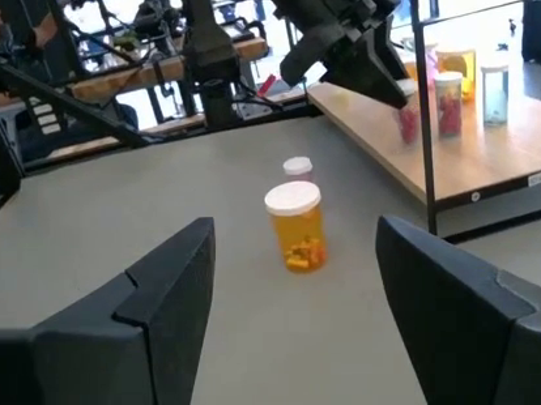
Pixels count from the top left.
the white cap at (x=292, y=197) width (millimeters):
45
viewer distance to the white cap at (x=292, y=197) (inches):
13.5
